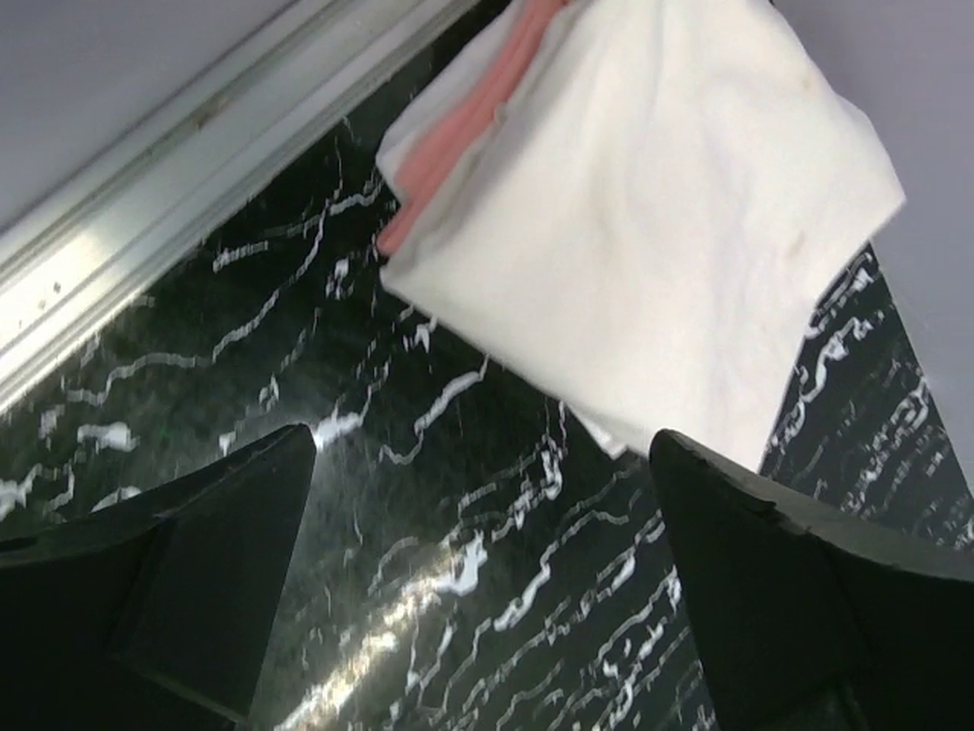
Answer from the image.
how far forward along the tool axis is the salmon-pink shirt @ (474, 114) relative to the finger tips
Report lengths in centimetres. about 17.5 cm
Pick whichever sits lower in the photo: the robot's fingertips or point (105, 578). point (105, 578)
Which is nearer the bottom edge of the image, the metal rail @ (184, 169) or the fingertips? the fingertips
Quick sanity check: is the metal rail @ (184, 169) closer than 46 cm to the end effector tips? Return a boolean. true
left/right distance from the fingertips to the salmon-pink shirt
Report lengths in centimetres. left 0.6 cm
